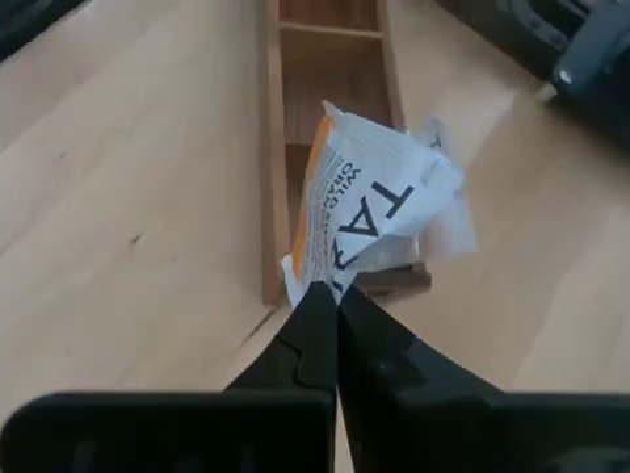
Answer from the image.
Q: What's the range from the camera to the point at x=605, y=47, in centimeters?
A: 34.0
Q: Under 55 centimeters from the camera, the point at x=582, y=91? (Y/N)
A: Y
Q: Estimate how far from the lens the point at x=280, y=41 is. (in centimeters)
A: 25.4
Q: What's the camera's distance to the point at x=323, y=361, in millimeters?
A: 66
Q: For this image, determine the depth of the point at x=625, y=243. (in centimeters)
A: 32.5
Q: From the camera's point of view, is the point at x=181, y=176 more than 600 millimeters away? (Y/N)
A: N
